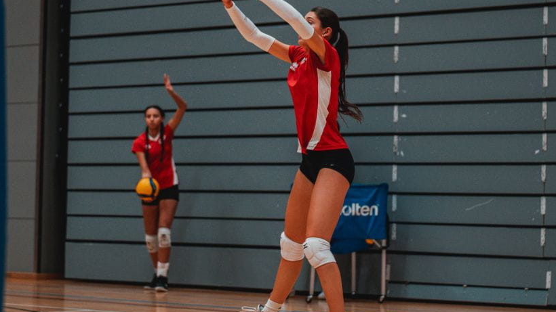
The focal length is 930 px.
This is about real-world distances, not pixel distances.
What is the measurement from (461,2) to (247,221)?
3.16 metres

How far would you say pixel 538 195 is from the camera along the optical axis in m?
8.49

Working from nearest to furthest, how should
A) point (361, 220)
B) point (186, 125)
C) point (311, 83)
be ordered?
point (311, 83) → point (361, 220) → point (186, 125)

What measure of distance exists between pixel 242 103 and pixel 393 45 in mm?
1799

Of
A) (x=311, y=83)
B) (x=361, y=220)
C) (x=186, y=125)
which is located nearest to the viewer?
(x=311, y=83)

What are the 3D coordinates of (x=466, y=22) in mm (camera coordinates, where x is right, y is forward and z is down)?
(1793, 8850, -1269)

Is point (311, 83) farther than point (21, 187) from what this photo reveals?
No

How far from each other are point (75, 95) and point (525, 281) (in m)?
5.62

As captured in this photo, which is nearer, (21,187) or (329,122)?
(329,122)

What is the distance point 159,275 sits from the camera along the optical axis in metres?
9.60

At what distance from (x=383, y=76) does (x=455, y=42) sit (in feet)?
2.59

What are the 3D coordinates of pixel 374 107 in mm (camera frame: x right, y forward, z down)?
(959, 9242, -478)

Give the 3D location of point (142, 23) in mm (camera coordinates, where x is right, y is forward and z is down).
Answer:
(-1562, 10683, -1527)

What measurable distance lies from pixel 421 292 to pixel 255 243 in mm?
1877

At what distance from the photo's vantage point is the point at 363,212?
27.8 feet

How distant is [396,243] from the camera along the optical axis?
29.6 ft

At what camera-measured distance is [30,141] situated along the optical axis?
1101 cm

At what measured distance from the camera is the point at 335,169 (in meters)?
4.68

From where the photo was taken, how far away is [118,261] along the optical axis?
34.9 feet

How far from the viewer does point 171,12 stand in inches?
413

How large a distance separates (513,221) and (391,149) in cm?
137

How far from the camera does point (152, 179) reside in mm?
9406

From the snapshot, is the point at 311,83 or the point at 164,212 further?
the point at 164,212
